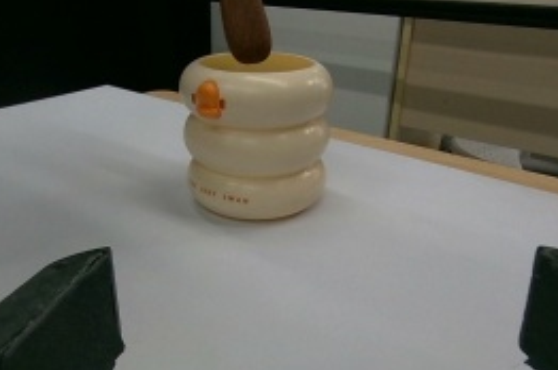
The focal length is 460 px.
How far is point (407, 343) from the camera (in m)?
0.22
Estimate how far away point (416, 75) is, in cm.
141.9
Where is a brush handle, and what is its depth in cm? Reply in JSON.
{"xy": [245, 20], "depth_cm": 27.0}
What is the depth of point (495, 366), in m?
0.21
